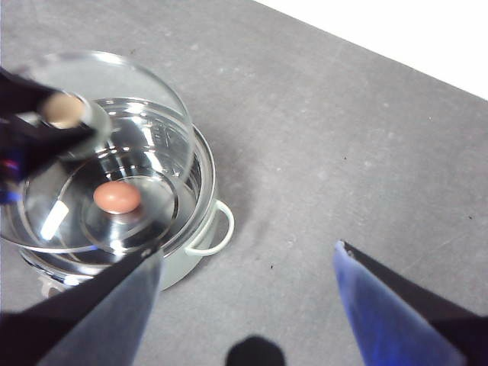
Question: Tell me the along-axis distance from the gripper's tips to the egg at column 116, row 197. (Unit: centimeters)
Answer: 28.6 cm

Question: Sideways adjustment for the egg at column 116, row 197? (Unit: centimeters)
Answer: left 16.9 cm

